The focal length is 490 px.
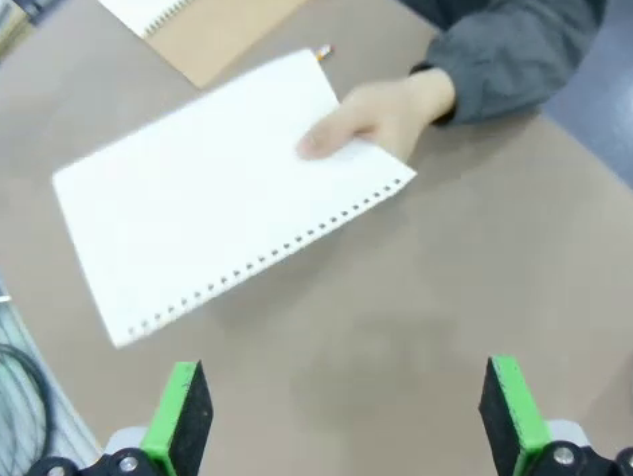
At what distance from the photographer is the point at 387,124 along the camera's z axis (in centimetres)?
37.4

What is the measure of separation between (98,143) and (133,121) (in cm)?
5.2

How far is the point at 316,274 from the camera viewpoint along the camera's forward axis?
46.7 centimetres

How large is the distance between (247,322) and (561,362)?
0.303m

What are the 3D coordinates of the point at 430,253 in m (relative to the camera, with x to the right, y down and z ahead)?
(0.109, 0.015, 0.457)

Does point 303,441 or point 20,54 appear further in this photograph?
point 20,54

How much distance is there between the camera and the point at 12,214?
54.5cm

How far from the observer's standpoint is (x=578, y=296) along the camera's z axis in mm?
422

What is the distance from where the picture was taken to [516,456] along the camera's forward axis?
0.095 m

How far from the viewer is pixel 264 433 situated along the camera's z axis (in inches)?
17.10

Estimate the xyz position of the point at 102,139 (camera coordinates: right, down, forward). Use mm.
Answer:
(-262, -119, 550)

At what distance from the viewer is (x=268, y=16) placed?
56.3 centimetres

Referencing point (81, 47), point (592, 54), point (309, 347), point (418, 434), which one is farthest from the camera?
point (592, 54)

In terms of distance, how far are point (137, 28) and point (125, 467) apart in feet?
2.074

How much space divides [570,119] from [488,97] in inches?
47.30

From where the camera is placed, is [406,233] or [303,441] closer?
[303,441]

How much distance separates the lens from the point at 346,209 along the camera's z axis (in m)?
0.340

